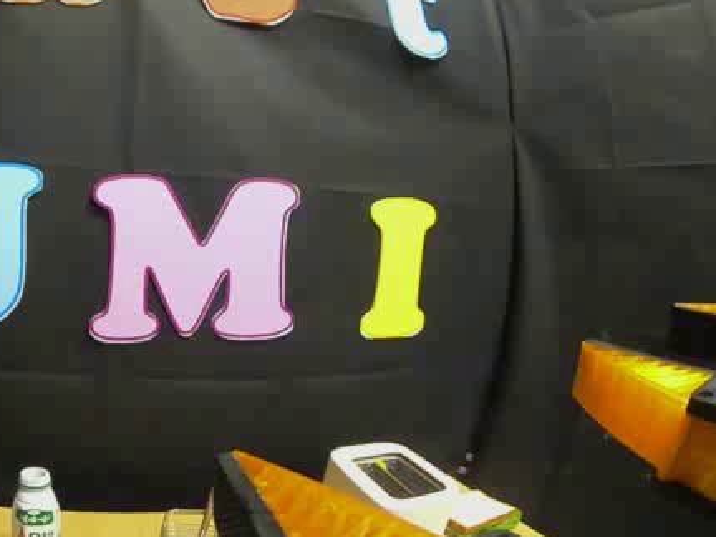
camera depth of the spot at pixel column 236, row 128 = 34 in
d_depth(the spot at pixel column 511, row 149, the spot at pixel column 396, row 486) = 22 in
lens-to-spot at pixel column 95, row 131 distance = 29 in
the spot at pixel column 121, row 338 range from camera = 31 in
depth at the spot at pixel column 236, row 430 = 35 in
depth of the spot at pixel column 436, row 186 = 42 in
